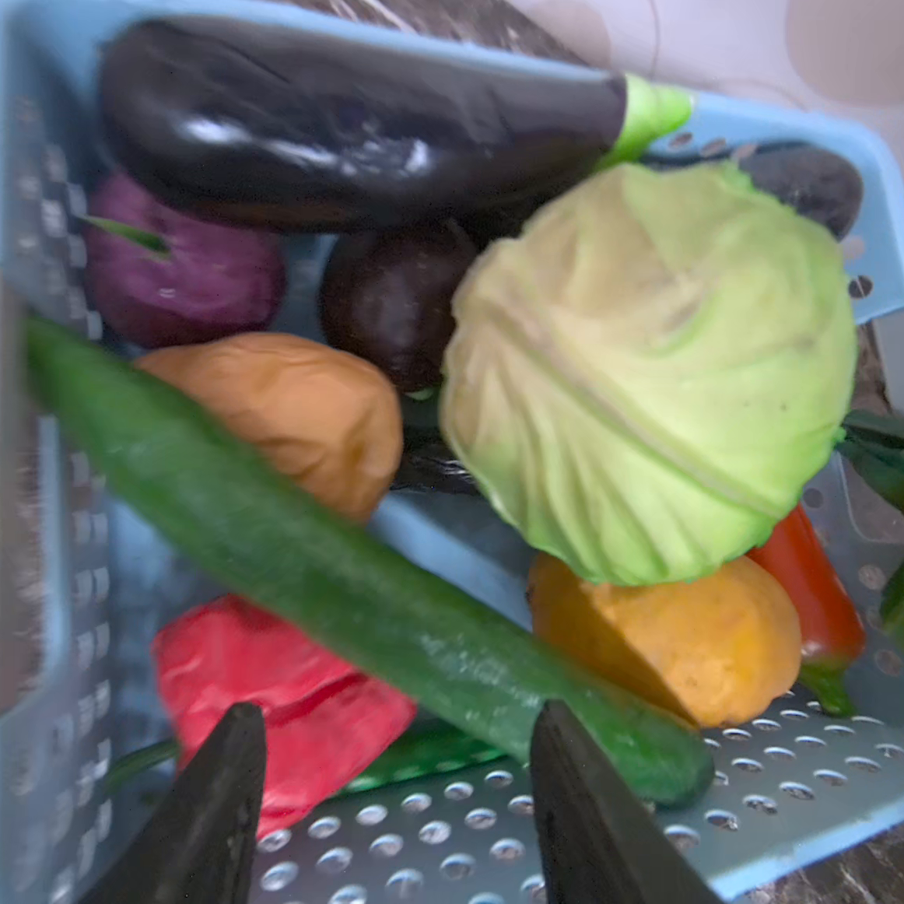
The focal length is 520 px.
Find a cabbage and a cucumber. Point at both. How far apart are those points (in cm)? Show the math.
Cabbage: at (653, 357), depth ≈ 11.2 cm
Cucumber: at (196, 481), depth ≈ 11.5 cm
Gap across the image ≈ 10.2 cm
Depth gap = 11.5 − 11.2 = 0.3 cm
Straight-line distance = √(gap across the image² + depth gap²) = √(10.2² + 0.3²) = 10.2 cm
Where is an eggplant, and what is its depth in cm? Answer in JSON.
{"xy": [274, 127], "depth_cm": 11.9}
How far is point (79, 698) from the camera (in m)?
0.136
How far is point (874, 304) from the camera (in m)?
0.200
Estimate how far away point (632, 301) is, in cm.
11.4
